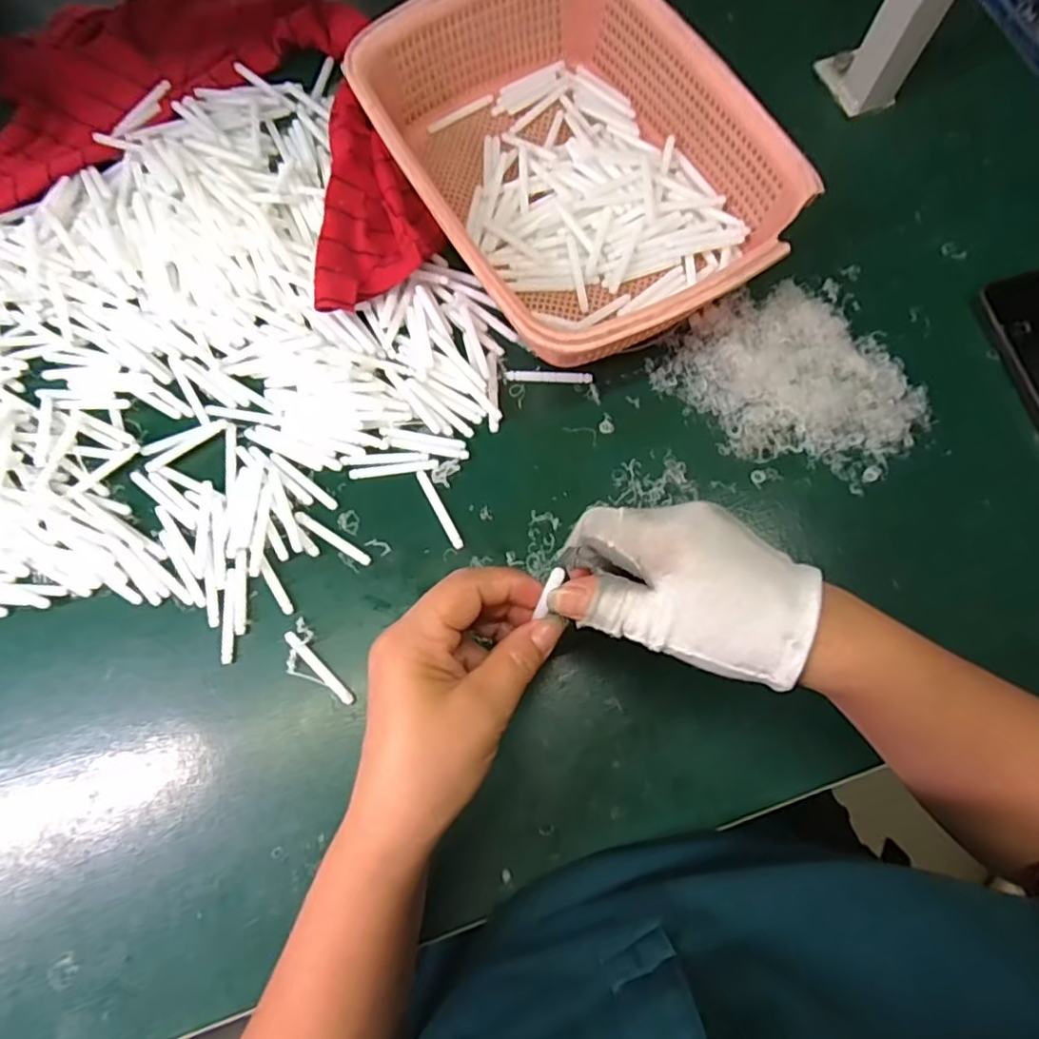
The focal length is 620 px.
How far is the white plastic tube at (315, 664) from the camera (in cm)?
37.9
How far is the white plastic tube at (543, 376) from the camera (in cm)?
42.8
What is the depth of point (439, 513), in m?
0.40
